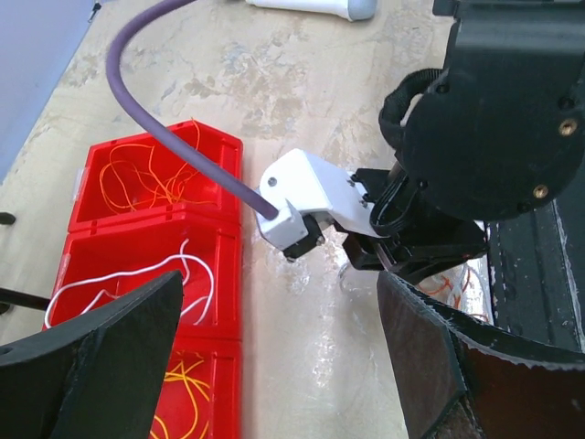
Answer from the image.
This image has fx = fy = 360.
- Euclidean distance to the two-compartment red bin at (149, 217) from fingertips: 25 centimeters
